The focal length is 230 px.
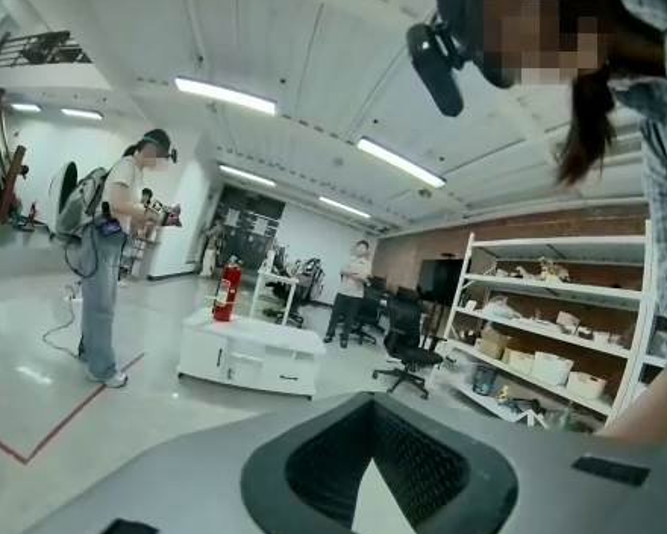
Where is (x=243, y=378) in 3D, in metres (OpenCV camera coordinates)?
(-0.657, 0.773, 1.483)

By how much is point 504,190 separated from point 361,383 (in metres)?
3.26

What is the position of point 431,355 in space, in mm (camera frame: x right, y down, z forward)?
(985, 909, 2080)

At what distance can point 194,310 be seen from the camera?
2.94m

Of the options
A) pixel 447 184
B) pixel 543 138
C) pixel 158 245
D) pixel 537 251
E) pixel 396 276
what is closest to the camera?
pixel 543 138

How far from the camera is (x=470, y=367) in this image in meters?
2.08

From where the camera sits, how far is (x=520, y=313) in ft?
6.98

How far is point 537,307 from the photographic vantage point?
194.7 centimetres

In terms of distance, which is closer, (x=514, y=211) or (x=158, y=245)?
(x=514, y=211)

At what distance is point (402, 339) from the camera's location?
2189mm

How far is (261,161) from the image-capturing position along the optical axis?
466.8cm

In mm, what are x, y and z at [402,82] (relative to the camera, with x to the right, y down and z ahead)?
(590, -1771, 1797)

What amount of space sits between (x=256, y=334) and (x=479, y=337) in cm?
251.5

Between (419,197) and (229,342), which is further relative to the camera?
(419,197)

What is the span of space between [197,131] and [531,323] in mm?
5676

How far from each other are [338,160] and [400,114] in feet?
5.36

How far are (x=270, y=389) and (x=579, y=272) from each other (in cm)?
308.9

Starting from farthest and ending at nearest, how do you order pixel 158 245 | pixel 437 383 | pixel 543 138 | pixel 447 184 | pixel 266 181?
pixel 266 181
pixel 158 245
pixel 447 184
pixel 437 383
pixel 543 138

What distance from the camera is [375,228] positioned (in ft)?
19.56

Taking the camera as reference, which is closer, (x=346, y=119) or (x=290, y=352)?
(x=290, y=352)

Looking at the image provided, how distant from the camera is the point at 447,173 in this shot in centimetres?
291.2

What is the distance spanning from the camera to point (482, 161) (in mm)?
2273

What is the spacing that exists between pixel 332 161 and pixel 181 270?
4.00 meters
